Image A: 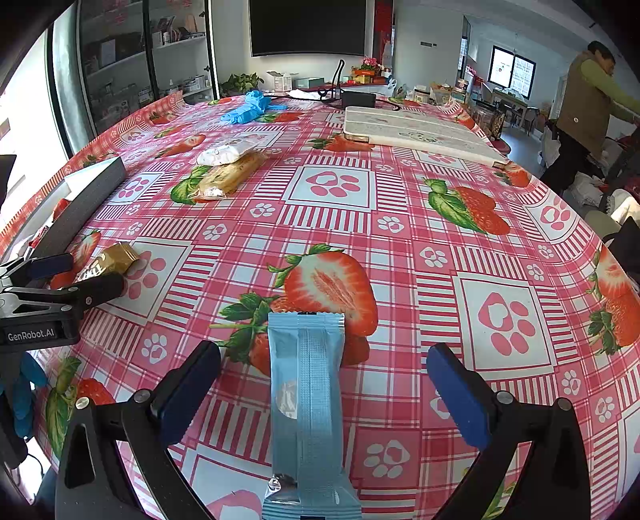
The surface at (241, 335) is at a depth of 12 cm.
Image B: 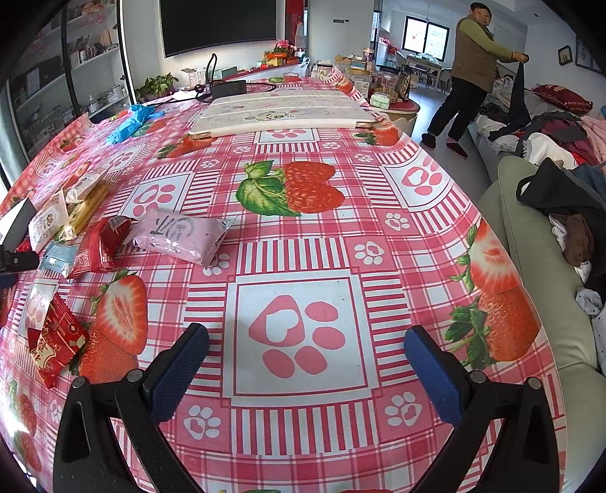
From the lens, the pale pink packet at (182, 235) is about 13 cm away.
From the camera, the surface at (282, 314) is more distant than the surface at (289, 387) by 2 cm.
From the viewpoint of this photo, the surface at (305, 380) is 10 cm away.
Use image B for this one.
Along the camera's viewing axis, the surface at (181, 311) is 12 cm out.
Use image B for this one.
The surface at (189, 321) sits 12 cm from the camera.
